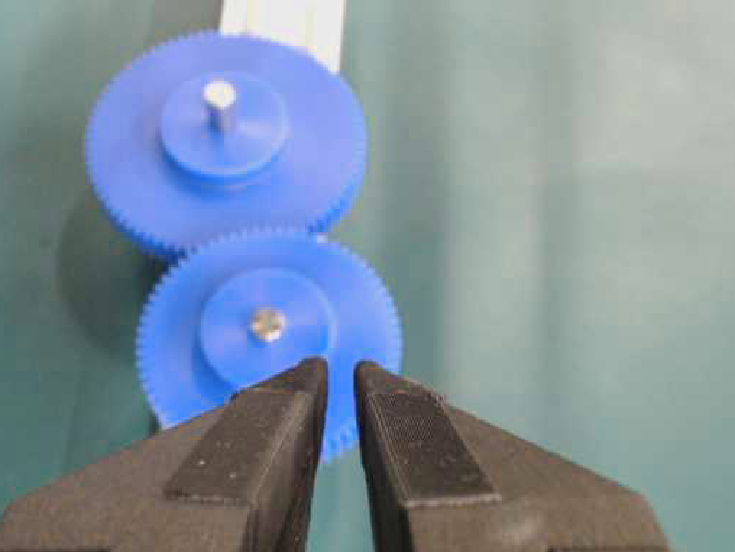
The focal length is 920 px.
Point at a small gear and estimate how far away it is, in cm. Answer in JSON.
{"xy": [220, 136], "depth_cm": 38.5}
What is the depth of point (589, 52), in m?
0.494
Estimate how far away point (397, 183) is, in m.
0.459
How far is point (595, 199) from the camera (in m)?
0.459
